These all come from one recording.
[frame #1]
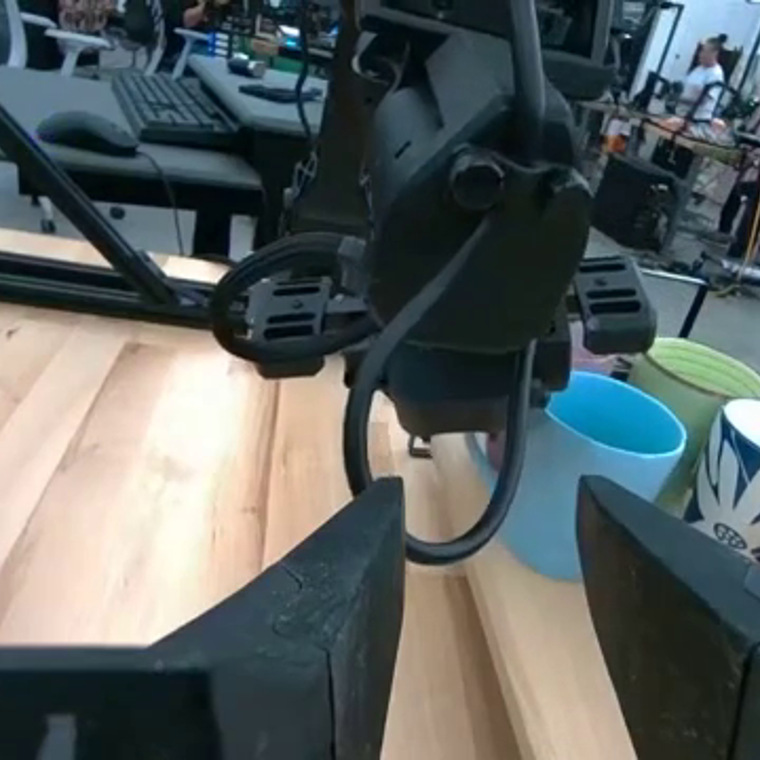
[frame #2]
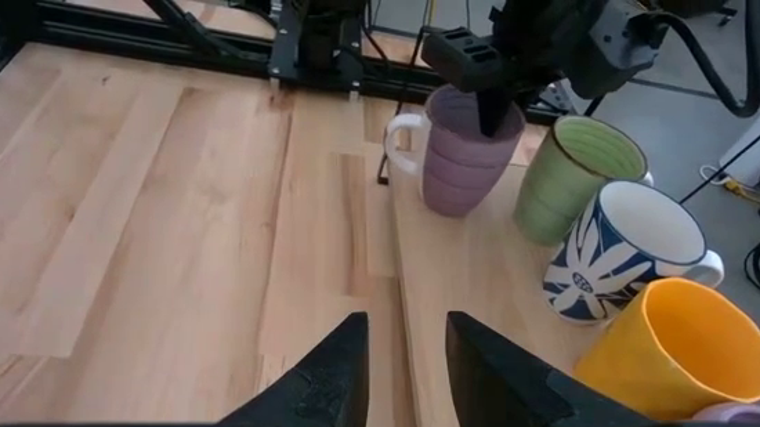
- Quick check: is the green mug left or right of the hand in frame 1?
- Right
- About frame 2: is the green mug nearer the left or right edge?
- Right
